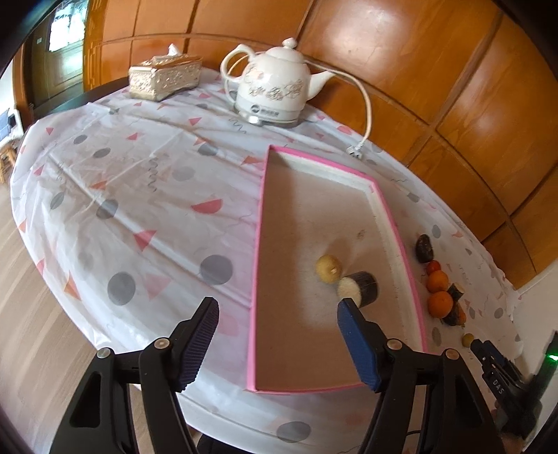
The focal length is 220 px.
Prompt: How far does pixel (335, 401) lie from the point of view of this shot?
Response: 5.9 in

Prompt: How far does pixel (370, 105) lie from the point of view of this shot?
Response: 13.0 in

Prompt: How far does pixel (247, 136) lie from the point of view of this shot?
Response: 12.9 in

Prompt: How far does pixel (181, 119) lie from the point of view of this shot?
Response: 12.9 in

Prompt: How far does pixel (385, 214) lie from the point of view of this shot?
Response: 11.3 in

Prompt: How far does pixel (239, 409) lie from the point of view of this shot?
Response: 5.2 in

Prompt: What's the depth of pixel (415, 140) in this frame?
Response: 15.8 in

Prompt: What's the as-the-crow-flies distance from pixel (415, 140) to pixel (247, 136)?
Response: 15.9 in

